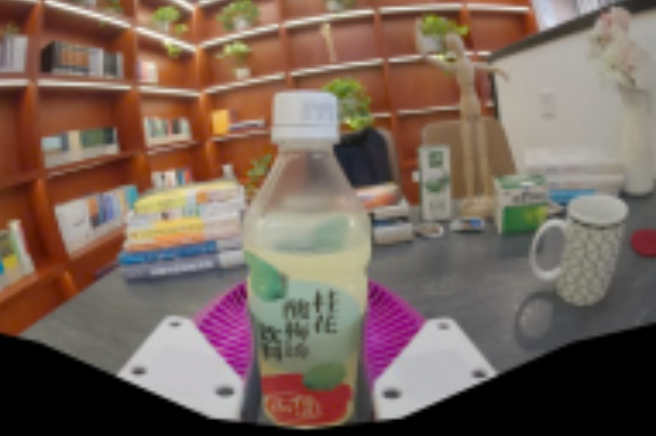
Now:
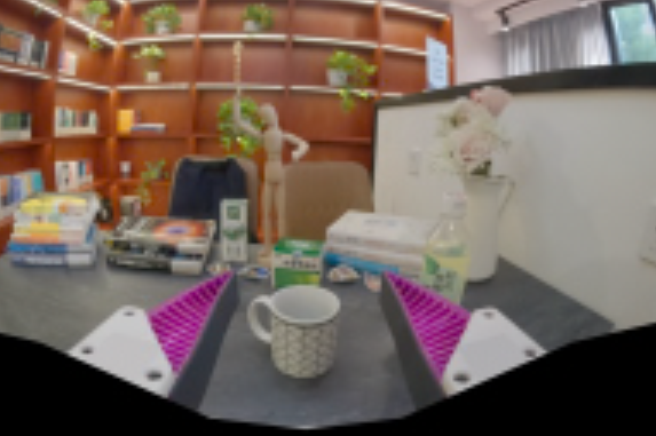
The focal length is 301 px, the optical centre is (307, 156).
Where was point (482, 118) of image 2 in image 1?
[621, 35]
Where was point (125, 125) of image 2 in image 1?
[221, 127]
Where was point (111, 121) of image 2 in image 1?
[205, 125]
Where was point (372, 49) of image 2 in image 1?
[458, 11]
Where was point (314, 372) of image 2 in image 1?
[604, 290]
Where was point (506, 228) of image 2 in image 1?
[647, 146]
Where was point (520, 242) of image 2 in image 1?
out of view
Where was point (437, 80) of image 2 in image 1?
[550, 19]
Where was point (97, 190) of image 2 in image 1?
hidden
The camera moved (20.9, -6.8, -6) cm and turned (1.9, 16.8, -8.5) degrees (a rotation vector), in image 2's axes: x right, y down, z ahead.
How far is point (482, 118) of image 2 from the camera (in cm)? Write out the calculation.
Same point in image 1: (621, 35)
Lens distortion: too large to triangulate
Estimated depth ≈ 47.8 cm
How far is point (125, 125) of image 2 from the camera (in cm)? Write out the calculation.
Same point in image 1: (221, 127)
Lens distortion: too large to triangulate
Estimated depth ≈ 240.4 cm
